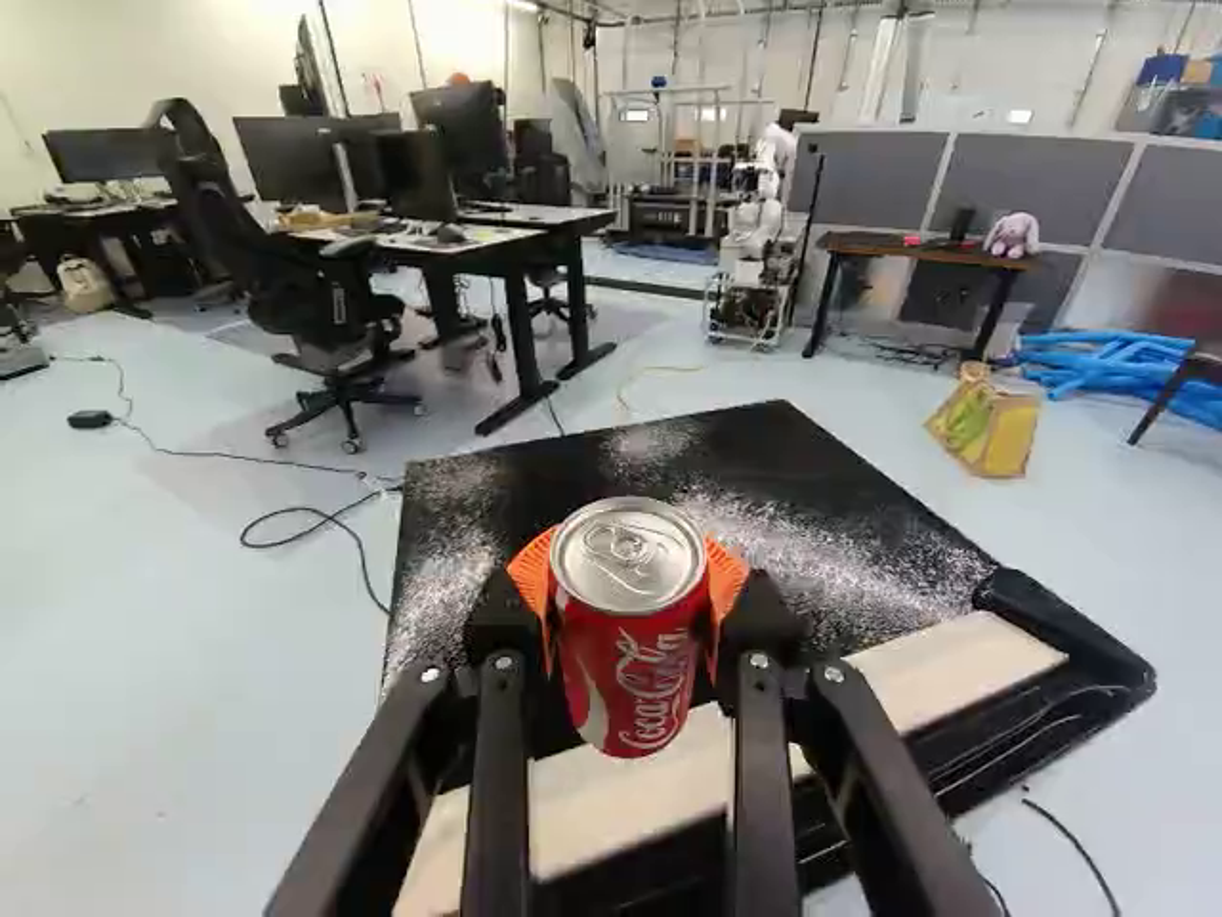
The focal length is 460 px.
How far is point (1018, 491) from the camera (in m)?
1.771
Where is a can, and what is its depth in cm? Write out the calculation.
Location: (631, 660)
Edge pixels: (562, 627), (692, 627)
Span in the image = 692 − 562 = 130 px
Actual span ≈ 4.4 cm
Depth = focal length × actual span / span in the image = 460 × 4.4 / 130 = 15.6 cm
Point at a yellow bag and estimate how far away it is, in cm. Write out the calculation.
Location: (991, 419)
Edge pixels: (946, 401), (1031, 448)
Span in the image = √((1031 − 946)² + (448 − 401)²) = 97 px
Actual span ≈ 39.8 cm
Depth = focal length × actual span / span in the image = 460 × 39.8 / 97 = 188.7 cm
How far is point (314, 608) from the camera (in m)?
1.260
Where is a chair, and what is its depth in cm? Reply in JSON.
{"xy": [314, 318], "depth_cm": 167.6}
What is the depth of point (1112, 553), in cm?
149.3
